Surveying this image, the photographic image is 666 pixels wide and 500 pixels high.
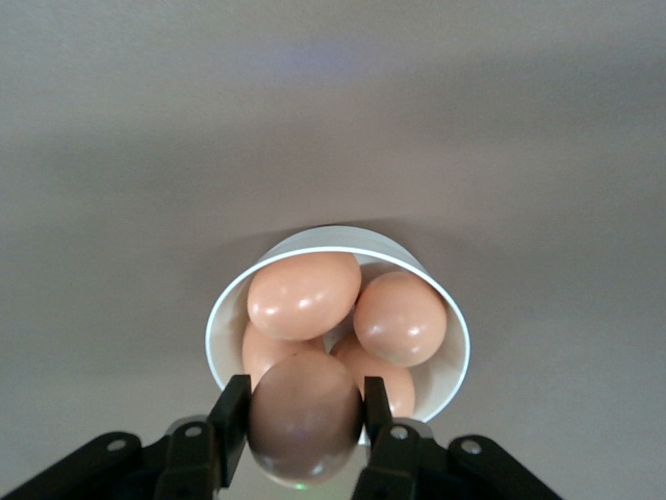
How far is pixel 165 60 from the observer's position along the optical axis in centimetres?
16.7

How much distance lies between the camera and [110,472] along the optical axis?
99mm

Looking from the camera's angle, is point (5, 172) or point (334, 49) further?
point (5, 172)

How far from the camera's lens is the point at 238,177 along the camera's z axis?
19.1 cm

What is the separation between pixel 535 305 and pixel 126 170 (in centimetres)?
22.1

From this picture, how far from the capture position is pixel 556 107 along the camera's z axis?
6.68 inches

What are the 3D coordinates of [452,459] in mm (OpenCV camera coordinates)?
(31, 55, 105)

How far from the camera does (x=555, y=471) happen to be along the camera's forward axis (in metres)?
0.29

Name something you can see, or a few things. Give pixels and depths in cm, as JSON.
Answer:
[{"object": "egg", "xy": [304, 415], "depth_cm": 12.8}]

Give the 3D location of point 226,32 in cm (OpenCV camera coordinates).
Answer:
(-4.4, -8.8, 16.1)

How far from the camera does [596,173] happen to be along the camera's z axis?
0.18 metres

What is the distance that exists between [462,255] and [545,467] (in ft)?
0.63

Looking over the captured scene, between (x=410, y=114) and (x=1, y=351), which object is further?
(x=1, y=351)

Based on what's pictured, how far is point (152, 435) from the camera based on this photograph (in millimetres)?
286

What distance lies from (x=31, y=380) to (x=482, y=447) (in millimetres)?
289

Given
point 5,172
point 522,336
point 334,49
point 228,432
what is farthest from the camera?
point 522,336

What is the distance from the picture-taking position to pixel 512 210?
0.19 metres

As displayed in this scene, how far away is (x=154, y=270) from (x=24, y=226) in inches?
2.71
